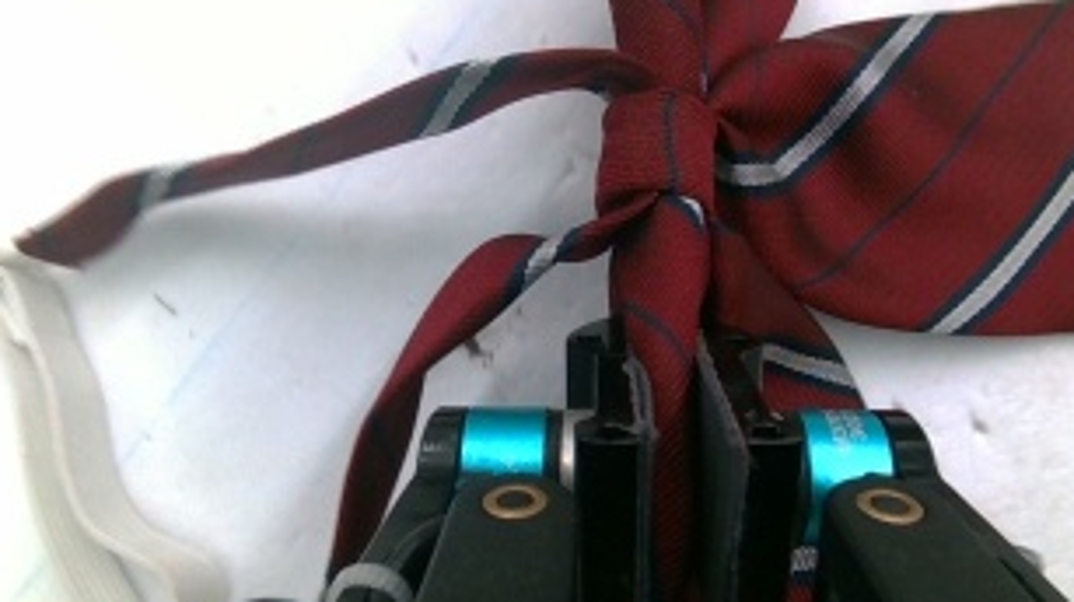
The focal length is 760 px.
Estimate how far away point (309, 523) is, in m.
0.130
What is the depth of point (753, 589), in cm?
8.0
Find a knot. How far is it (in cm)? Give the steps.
Position in the image: (659, 120)
Edge pixels: (603, 154), (711, 154)
Size in pixels = 711 - 603 = 108 px
Actual size ≈ 1.4 cm
Distance from the camera = focal length * actual size / size in pixels = 760 * 1.4 / 108 = 9.9 cm
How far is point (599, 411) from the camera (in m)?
0.084
